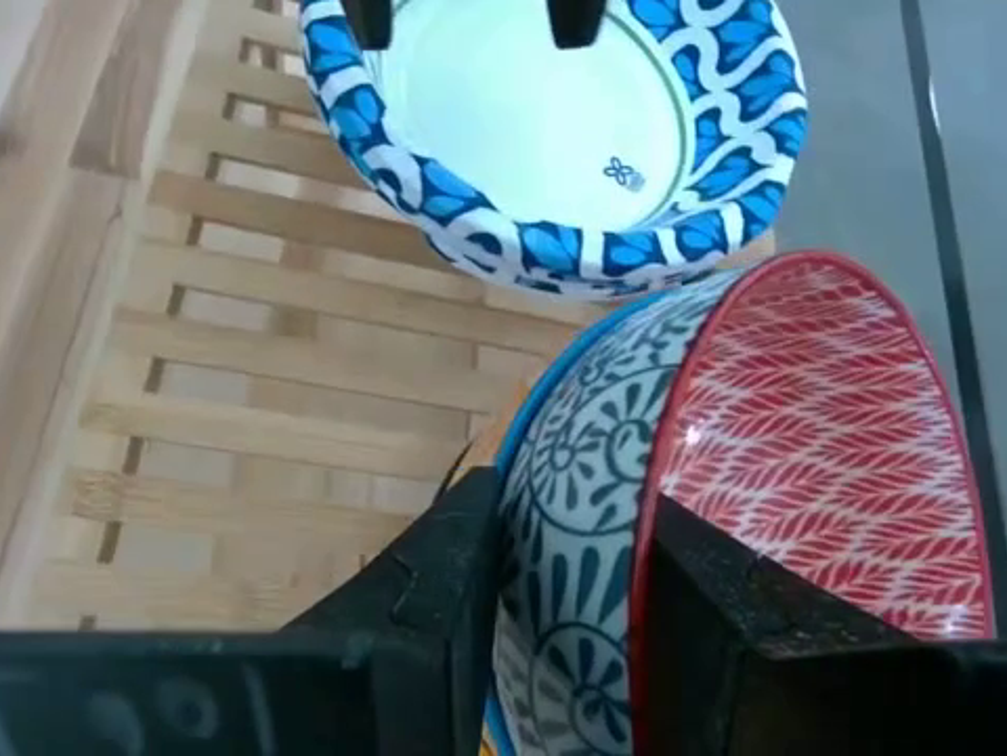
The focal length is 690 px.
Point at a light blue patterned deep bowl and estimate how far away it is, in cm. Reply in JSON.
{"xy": [586, 166], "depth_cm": 27.3}
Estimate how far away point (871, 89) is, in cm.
181.3
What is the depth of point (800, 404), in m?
0.143
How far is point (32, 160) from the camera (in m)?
0.406
